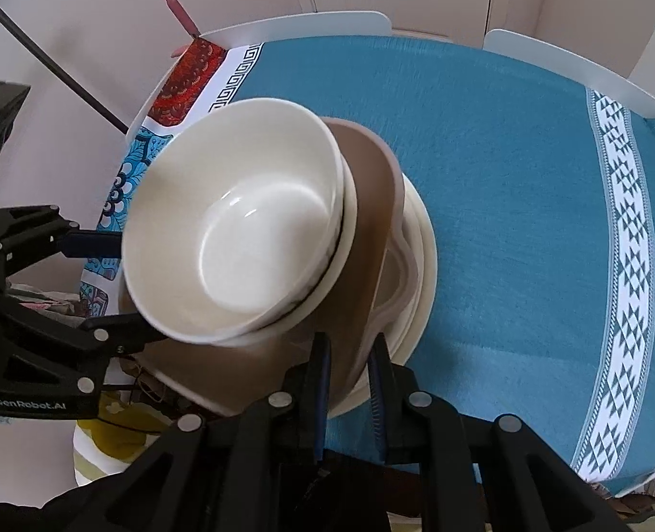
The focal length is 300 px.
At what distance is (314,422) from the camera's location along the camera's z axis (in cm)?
7.1

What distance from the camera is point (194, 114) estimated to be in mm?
301

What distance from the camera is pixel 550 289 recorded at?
16.6 cm

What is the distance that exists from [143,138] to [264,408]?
0.35m

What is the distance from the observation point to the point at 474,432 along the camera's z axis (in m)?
0.07

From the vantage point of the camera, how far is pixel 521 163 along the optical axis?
194mm

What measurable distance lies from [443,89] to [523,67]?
0.11 metres

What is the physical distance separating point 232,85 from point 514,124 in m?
0.31

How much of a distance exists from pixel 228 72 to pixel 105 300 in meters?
0.32

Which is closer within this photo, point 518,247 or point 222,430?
point 222,430

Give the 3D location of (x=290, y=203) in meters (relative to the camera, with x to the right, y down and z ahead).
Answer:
(-0.018, -0.030, 0.140)

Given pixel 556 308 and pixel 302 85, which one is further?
pixel 302 85

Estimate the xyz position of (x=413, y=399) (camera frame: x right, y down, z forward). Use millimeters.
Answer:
(24, 38, 76)

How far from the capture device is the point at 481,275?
18.3cm

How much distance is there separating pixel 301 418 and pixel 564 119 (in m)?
0.32

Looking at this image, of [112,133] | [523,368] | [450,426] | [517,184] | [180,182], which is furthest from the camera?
[112,133]

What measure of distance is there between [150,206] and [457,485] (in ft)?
0.50

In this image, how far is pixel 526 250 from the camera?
0.585 ft

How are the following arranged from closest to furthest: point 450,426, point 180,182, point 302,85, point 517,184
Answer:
point 450,426
point 180,182
point 517,184
point 302,85

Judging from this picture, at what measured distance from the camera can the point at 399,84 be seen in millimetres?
242

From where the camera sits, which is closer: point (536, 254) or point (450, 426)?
point (450, 426)

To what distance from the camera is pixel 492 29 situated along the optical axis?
0.688ft

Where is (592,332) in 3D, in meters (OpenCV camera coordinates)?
(0.192, 0.050, 0.148)
